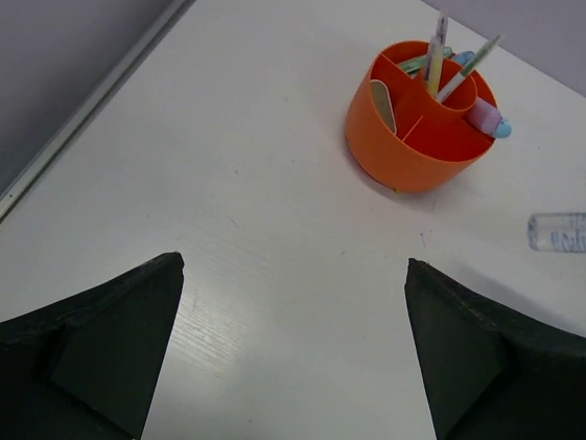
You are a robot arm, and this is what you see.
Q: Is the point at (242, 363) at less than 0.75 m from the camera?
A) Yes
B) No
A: A)
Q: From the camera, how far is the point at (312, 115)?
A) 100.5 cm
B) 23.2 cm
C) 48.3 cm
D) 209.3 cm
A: C)
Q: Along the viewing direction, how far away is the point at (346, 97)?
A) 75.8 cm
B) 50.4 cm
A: B)
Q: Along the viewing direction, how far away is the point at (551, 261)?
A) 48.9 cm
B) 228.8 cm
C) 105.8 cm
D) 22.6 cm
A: A)
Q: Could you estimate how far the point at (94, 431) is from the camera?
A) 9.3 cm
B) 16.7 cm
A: A)
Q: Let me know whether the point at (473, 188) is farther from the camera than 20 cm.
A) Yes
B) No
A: A)
